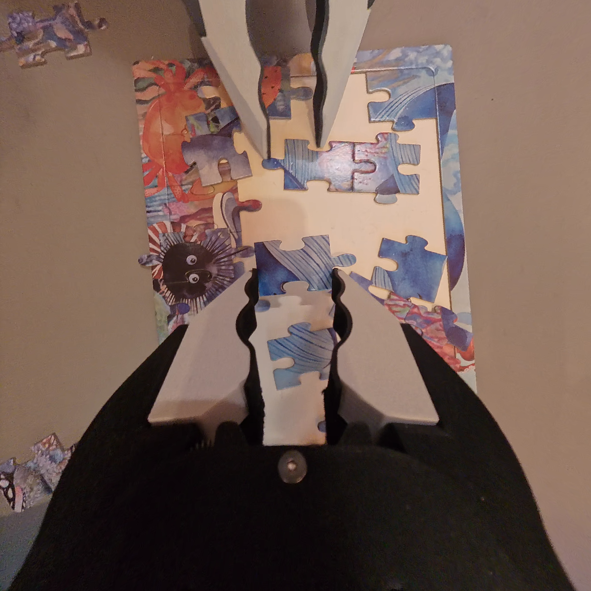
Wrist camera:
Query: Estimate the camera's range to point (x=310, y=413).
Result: About 17.1 centimetres.
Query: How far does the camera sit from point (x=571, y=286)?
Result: About 17.6 centimetres.
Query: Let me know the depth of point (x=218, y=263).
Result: About 16.9 centimetres.
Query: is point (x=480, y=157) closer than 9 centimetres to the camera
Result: No.
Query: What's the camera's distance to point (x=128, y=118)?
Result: About 16.7 centimetres.
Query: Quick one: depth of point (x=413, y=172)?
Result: About 17.4 centimetres.
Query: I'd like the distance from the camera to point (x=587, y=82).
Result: About 17.6 centimetres.
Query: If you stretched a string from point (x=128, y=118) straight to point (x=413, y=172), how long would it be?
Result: About 19.8 centimetres.
